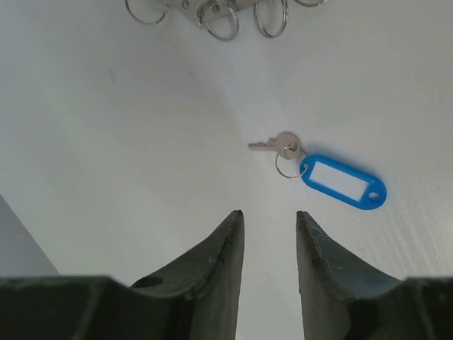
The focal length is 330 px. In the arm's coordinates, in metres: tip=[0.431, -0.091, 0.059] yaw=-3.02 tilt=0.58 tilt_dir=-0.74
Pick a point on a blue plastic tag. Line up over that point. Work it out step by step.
Blue plastic tag: pixel (344, 181)
Going straight down, the gripper lands at: (300, 177)
Gap right in the image ≈ 0.025 m
Gap up in the image ≈ 0.001 m
Image right, in the arm's axes = (cos(yaw), sin(yaw)) = (cos(-3.02), sin(-3.02)) = (-0.993, -0.121)
Image up, in the arm's axes = (-sin(yaw), cos(yaw)) = (0.121, -0.993)
Move = gap right · image right + gap up · image up = 0.025 · (-0.993, -0.121) + 0.001 · (0.121, -0.993) = (-0.025, -0.004) m
Goal = tip + move = (0.431, -0.091) + (-0.025, -0.004) = (0.406, -0.095) m
Length of the move = √((-0.025)² + (-0.004)²) = 0.025 m
Lined up before the move (within 0.02 m)? 0.025 ≥ 0.02, so no
